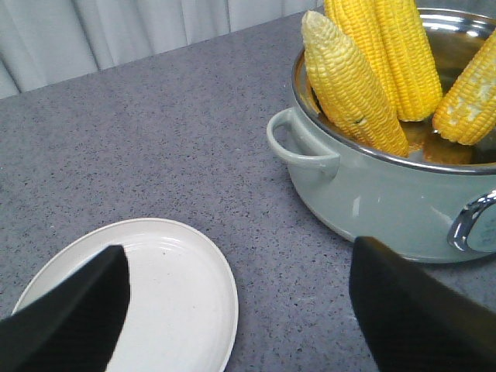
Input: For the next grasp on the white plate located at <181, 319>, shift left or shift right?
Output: left
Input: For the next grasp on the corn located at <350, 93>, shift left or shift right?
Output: right
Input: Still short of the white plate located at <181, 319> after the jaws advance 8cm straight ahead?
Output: Yep.
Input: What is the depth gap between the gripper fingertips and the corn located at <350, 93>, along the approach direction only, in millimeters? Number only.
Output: 185
